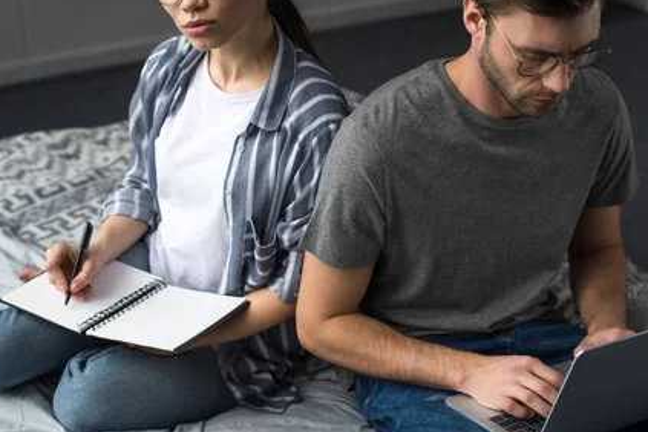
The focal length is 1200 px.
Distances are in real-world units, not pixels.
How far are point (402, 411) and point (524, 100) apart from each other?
1.46ft

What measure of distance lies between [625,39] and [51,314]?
3.06 meters

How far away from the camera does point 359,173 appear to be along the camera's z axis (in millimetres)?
1547

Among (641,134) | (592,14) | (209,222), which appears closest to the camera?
(592,14)

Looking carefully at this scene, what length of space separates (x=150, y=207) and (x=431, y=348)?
1.80 ft

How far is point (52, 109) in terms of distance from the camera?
11.9 ft

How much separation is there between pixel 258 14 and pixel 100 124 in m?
1.89

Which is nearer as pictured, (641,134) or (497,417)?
(497,417)

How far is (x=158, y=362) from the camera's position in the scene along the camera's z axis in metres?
1.67

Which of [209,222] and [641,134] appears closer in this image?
[209,222]

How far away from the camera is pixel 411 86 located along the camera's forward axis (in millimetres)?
1588

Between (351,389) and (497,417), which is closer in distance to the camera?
(497,417)

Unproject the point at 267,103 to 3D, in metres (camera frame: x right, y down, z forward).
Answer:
(-0.08, -0.16, 1.70)

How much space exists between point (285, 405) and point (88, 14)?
2434 millimetres

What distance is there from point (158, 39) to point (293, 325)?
2.46 meters

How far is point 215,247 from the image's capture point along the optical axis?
1.77 meters

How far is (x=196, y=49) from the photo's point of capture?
1.82 metres

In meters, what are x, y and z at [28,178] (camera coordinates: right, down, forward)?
(-0.62, -0.08, 2.54)

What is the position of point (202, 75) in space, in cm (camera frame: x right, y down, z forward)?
(-18, -21, 182)

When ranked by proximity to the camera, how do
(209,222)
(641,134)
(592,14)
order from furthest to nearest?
(641,134) > (209,222) > (592,14)

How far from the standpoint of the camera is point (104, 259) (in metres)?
1.80

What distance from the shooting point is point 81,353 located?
1724 millimetres

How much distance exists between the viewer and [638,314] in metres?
1.95
